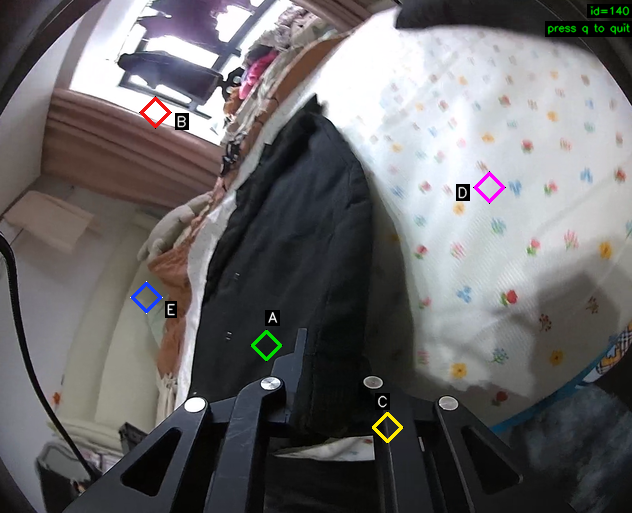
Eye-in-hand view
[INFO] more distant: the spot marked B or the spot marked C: The spot marked B
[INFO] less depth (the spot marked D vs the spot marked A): The spot marked D
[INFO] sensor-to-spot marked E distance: 1276 mm
